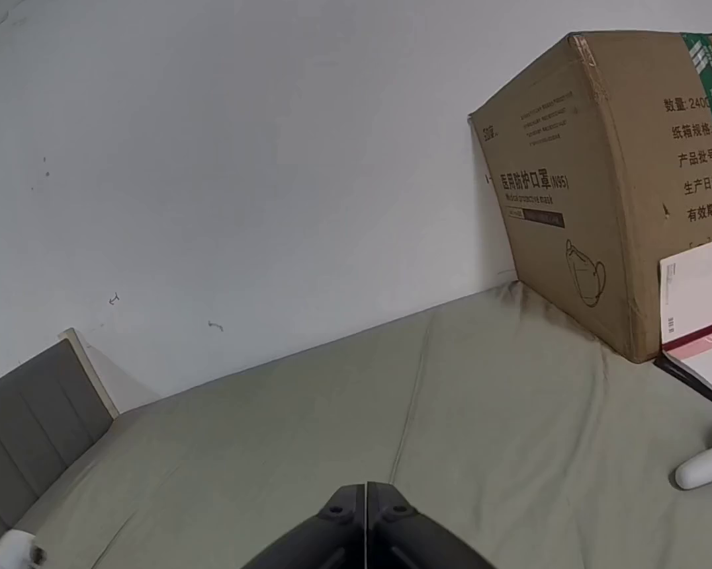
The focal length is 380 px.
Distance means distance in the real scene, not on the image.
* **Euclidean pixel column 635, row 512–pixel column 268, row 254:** 41.3 inches
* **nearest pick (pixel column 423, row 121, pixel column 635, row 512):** pixel column 635, row 512
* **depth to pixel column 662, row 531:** 8.6 inches
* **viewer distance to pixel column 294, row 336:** 45.2 inches
